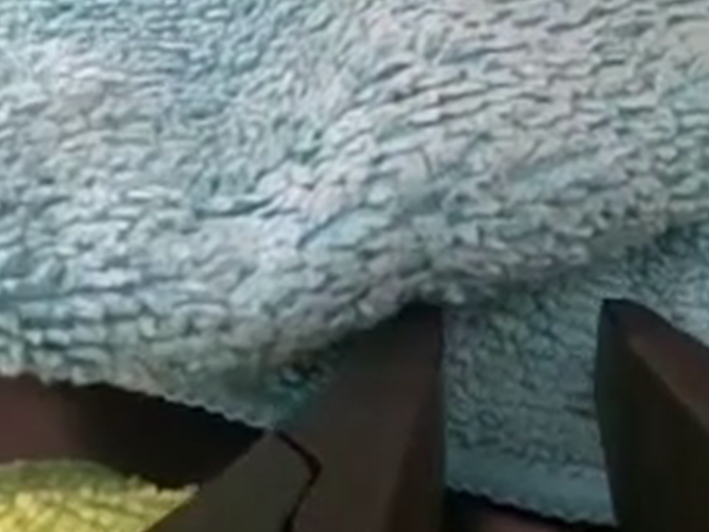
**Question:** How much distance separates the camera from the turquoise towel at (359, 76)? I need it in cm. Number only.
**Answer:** 11.2

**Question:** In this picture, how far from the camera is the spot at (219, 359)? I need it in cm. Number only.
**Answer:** 10.6

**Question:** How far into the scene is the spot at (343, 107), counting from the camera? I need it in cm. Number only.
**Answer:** 11.1

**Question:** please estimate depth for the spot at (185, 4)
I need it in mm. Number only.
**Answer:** 126

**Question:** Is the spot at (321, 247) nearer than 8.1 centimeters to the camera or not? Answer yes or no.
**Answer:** no

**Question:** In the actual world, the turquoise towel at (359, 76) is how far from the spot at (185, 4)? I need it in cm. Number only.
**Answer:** 2.8

